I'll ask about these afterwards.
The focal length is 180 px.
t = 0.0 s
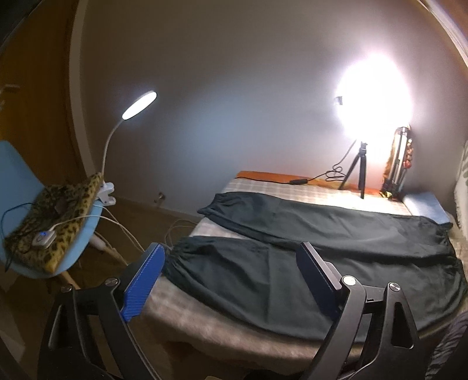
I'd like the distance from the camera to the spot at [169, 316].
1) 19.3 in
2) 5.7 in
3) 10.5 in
3
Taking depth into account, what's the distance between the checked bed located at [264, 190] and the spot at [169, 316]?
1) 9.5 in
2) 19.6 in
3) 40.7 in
2
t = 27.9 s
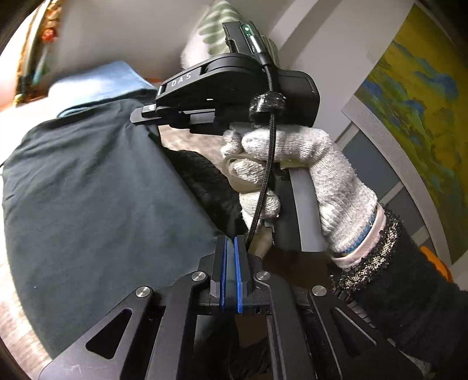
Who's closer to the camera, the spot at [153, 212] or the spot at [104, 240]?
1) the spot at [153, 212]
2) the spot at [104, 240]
2
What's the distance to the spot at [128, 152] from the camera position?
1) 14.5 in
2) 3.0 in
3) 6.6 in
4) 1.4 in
3
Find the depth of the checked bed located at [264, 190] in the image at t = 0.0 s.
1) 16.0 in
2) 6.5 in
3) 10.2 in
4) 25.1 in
4
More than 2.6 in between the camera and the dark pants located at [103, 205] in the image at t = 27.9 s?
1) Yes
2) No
1
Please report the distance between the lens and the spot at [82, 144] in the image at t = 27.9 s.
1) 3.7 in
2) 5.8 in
2
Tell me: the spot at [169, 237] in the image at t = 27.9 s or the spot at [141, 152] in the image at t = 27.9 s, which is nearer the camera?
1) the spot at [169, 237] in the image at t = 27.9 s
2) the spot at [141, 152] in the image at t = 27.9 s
1
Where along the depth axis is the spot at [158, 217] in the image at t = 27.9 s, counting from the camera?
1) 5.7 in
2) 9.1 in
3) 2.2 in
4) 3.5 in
1
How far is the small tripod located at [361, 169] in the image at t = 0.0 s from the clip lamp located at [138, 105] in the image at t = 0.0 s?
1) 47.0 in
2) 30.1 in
2
